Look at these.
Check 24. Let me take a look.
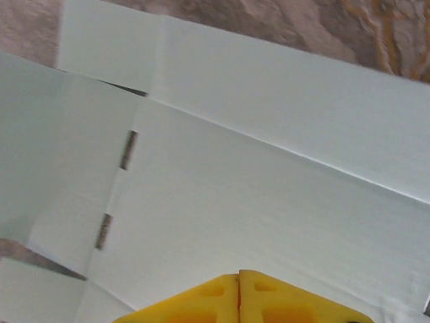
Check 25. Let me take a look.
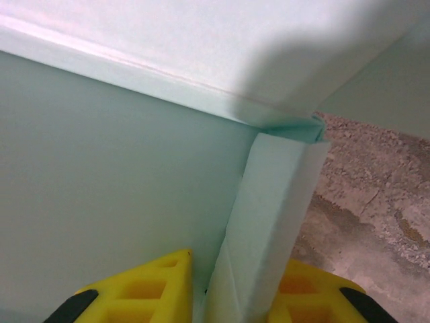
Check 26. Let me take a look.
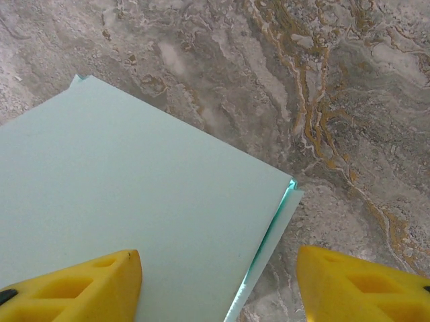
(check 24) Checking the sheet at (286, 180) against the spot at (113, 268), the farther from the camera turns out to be the spot at (113, 268).
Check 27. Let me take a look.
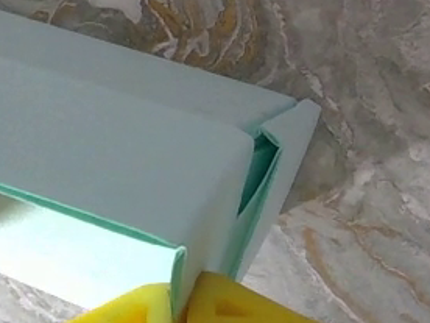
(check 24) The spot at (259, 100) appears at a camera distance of 142 millimetres.
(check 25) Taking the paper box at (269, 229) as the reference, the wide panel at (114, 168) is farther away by 33 millimetres.
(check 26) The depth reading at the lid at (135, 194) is 120 millimetres.
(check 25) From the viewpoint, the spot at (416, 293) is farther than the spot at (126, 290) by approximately 31 millimetres.
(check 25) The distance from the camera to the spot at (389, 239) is 95 millimetres.
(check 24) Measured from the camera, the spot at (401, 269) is 118 millimetres away.
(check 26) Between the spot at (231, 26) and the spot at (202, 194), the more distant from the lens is the spot at (231, 26).
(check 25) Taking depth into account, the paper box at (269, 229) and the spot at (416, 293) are 88 millimetres apart.
